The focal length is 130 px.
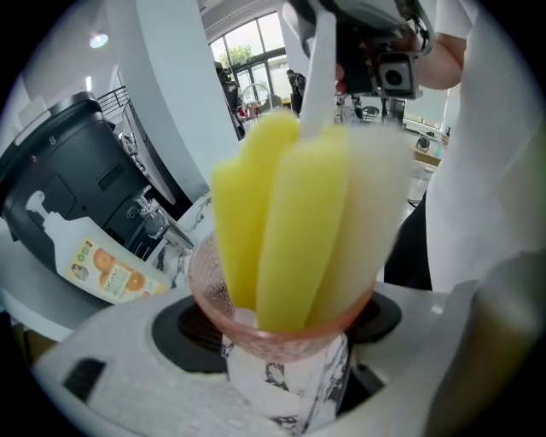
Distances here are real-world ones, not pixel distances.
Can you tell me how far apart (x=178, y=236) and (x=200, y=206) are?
0.118 m

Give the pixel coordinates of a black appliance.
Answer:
[69,188]

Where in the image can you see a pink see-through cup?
[286,337]

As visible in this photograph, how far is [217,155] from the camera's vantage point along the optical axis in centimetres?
37.9

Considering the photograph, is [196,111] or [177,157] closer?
[196,111]

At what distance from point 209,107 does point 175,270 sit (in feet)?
1.514

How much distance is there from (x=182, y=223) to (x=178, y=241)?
7.9 cm

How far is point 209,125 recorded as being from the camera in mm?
319

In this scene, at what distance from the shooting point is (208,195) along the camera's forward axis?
1.184 feet

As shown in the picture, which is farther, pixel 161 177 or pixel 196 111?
pixel 161 177

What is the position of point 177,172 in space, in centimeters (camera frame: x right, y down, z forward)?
(-37.7, -16.6, 40.5)

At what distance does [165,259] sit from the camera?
0.832 feet

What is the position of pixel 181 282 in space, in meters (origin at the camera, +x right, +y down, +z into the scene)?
(-0.210, 0.148, 0.229)

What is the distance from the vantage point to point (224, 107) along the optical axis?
13.57 inches

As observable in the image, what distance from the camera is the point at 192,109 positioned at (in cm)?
25.3

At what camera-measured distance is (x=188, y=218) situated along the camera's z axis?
316mm

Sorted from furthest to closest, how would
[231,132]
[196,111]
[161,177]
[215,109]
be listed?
[161,177], [231,132], [215,109], [196,111]

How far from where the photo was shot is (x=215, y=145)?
361 millimetres

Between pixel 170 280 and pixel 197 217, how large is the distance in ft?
0.589
